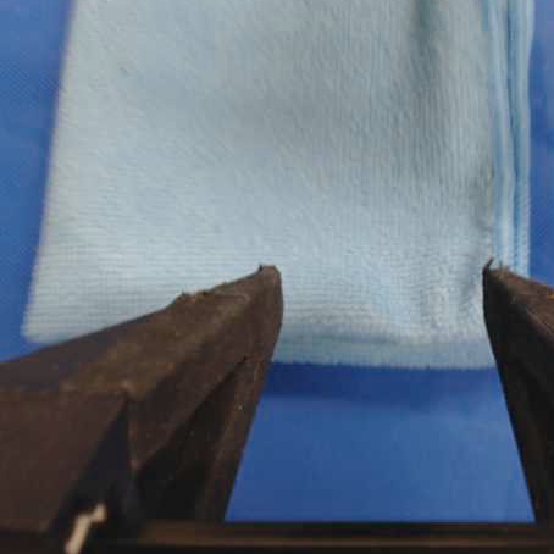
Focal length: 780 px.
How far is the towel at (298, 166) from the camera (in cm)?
22.7
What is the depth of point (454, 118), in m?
0.220
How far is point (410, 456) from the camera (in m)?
0.205
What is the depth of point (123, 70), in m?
0.234
